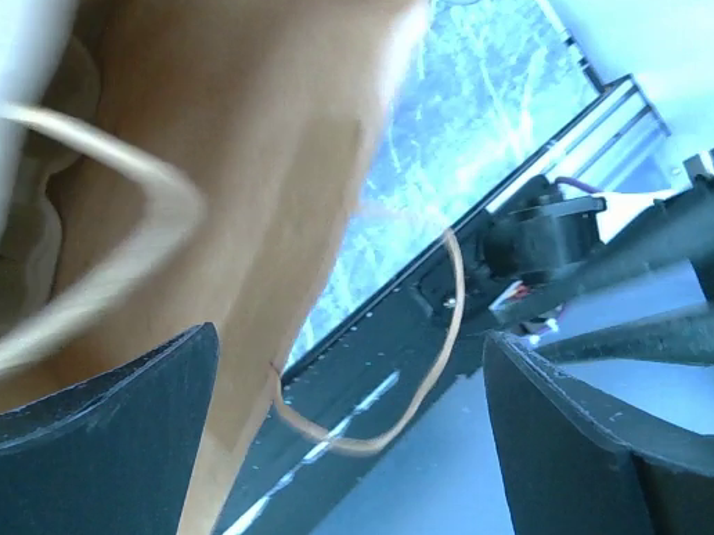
For pixel x=105, y=116 versus pixel x=168, y=447, closer to the camera is pixel x=168, y=447.
The direct distance between pixel x=651, y=383 and pixel x=597, y=33 works out to 42.7 cm.
The camera is separated from pixel x=597, y=33 by 64.8 cm.
Measured from the camera, the farther of pixel x=699, y=371 and pixel x=491, y=329 is pixel x=699, y=371.
Relative to the camera, pixel x=651, y=383 sits at a depth of 63.1 cm.
From the lens, pixel x=487, y=438 is about 55.8 cm away.
The distance separating pixel x=168, y=447 and pixel x=487, y=438 is roughly 49.7 cm.
